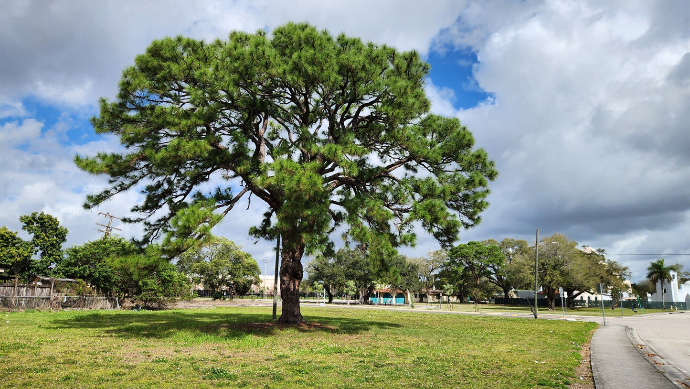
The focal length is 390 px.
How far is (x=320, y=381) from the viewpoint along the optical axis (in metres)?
7.09

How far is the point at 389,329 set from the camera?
17.6m

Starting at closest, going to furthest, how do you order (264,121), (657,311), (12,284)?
(264,121)
(12,284)
(657,311)

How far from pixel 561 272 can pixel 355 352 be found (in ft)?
157

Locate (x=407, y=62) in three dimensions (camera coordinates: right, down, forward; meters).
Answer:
(2.40, -5.04, 15.02)

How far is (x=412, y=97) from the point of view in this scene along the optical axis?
45.5 ft

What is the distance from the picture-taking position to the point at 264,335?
13766mm

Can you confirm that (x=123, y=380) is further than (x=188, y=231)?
No

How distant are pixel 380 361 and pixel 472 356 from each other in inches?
107

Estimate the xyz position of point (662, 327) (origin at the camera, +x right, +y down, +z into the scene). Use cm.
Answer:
(1903, 798, 2353)

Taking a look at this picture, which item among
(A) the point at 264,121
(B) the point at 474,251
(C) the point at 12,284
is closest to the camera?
(A) the point at 264,121

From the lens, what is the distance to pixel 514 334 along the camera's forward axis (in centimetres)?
1639

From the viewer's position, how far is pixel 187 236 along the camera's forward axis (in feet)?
38.1

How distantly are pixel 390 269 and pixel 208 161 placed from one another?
280 inches

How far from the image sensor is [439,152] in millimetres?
14227

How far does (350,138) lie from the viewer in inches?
529

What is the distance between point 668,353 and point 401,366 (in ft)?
31.5

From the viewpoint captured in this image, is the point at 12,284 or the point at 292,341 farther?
the point at 12,284

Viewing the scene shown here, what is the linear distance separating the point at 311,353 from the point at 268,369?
2.40 m

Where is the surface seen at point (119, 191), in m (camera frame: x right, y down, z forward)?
(-8.09, -0.09, 14.04)

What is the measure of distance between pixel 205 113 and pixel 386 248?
708 cm

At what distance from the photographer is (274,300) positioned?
19.4 metres

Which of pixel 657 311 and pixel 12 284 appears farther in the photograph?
pixel 657 311
